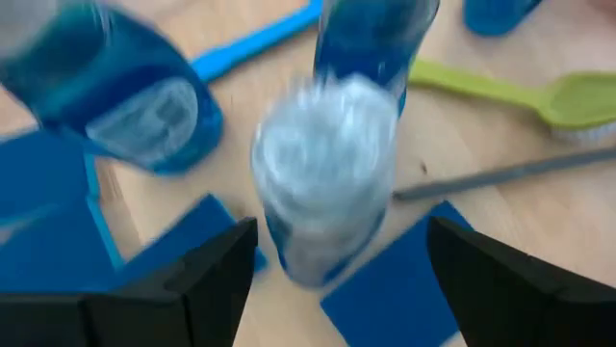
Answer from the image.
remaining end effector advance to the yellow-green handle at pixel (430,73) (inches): 6
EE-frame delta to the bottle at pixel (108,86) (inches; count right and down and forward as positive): (-4, -2, 2)
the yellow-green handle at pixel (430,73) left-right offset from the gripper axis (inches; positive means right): 3
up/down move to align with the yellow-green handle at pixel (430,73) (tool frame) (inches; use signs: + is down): -2
